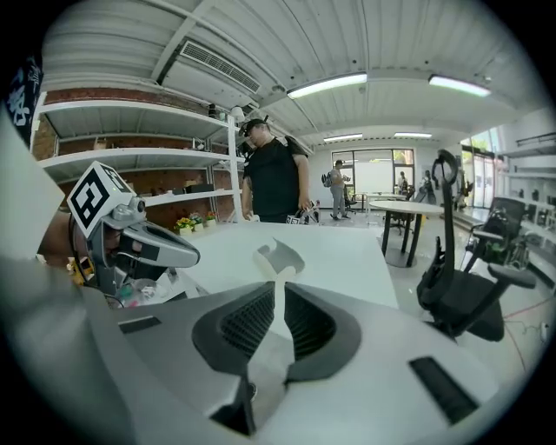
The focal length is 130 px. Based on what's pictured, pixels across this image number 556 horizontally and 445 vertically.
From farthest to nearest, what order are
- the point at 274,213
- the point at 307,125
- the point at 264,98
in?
1. the point at 307,125
2. the point at 264,98
3. the point at 274,213

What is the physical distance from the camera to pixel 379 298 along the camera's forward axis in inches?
7.65

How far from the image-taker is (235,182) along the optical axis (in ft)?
5.207

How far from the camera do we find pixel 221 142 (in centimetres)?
190.8

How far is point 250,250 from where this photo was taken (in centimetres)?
47.9

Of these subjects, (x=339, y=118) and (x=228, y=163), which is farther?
(x=339, y=118)

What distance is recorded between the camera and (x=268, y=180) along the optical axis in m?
1.064

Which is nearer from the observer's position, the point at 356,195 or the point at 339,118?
the point at 339,118

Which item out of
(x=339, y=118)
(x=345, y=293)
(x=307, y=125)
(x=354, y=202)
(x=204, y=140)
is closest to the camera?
(x=345, y=293)

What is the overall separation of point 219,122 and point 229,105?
40.17 inches

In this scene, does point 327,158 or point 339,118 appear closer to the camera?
point 339,118

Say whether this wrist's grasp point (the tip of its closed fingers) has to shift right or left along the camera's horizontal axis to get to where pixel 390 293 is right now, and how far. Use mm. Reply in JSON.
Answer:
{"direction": "right", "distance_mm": 229}

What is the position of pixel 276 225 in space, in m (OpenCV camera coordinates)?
(-0.020, 0.037, 0.813)

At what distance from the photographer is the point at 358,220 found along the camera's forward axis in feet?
11.975

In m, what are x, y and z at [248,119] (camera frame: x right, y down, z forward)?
(-0.637, -2.058, 2.278)

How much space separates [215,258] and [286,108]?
11.581ft

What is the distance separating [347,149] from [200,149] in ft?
17.749

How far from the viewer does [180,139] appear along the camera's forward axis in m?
1.398

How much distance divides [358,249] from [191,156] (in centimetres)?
154.1

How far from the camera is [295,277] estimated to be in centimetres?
30.6

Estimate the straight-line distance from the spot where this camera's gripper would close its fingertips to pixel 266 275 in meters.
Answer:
0.231

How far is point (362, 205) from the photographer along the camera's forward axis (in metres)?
4.668

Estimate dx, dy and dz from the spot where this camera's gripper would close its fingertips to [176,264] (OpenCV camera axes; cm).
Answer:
(-12.6, 0.5, 3.3)

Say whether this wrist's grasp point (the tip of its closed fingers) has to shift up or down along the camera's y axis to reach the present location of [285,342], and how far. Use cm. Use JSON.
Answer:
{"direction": "down", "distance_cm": 13.7}

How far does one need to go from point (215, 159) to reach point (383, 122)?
411.5 cm

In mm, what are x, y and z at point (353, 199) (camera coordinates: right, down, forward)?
(2897, -799, 4776)

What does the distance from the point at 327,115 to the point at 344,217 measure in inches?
122.54
